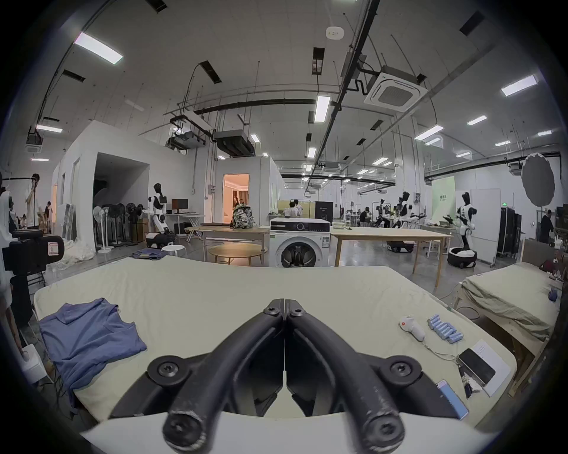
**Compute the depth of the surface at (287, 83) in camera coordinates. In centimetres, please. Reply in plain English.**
From the viewpoint of this photo, the surface at (287, 83) is 404.7cm away.

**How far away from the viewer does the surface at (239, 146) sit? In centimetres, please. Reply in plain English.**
The surface at (239, 146) has a depth from the camera of 553.3cm.

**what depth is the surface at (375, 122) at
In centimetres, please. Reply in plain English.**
Measured from the camera, the surface at (375, 122) is 612.2cm away.

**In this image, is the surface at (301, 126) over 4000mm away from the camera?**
Yes

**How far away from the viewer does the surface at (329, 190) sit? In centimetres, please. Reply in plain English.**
The z-distance from the camera to the surface at (329, 190) is 839.2cm.

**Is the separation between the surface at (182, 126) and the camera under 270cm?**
No

